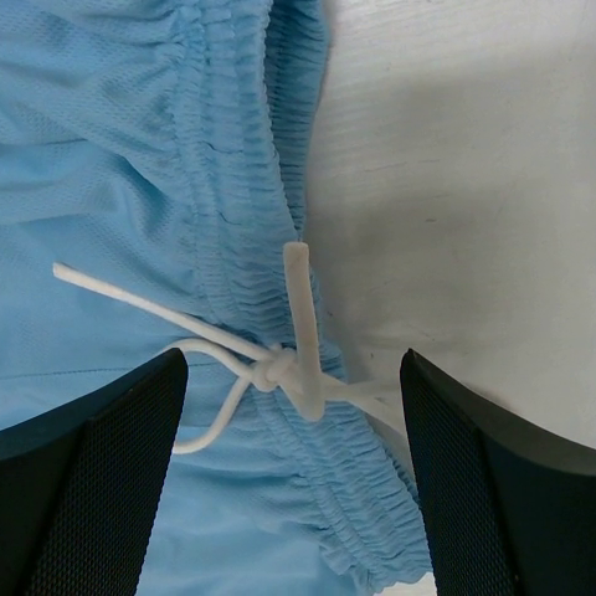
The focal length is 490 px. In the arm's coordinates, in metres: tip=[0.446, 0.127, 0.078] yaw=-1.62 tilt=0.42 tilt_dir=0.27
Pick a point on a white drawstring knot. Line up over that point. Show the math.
White drawstring knot: pixel (278, 369)
Spot straight below the gripper: (299, 334)
Error right in the picture ≈ -0.011 m
Error up in the picture ≈ -0.026 m
Picture right, in the arm's axes = (cos(yaw), sin(yaw)) = (cos(-1.62), sin(-1.62)) = (-0.049, -0.999)
Picture up, in the arm's axes = (-sin(yaw), cos(yaw)) = (0.999, -0.049)
Move = error right × picture right + error up × picture up = -0.011 × (-0.049, -0.999) + (-0.026) × (0.999, -0.049) = (-0.025, 0.012) m
New position = tip + move = (0.446, 0.127) + (-0.025, 0.012) = (0.421, 0.139) m
Length of the move = √((-0.025)² + 0.012²) = 0.028 m
Lined up before the move (within 0.02 m)? 0.028 ≥ 0.02, so no
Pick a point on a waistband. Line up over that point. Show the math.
Waistband: pixel (237, 225)
Spot straight below the gripper: (299, 334)
Error right in the picture ≈ -0.025 m
Error up in the picture ≈ 0.029 m
Picture right, in the arm's axes = (cos(yaw), sin(yaw)) = (cos(-1.62), sin(-1.62)) = (-0.049, -0.999)
Picture up, in the arm's axes = (-sin(yaw), cos(yaw)) = (0.999, -0.049)
Move = error right × picture right + error up × picture up = -0.025 × (-0.049, -0.999) + 0.029 × (0.999, -0.049) = (0.030, 0.024) m
New position = tip + move = (0.446, 0.127) + (0.030, 0.024) = (0.476, 0.151) m
Length of the move = √(0.030² + 0.024²) = 0.038 m
Lined up before the move (within 0.02 m)? 0.038 ≥ 0.02, so no
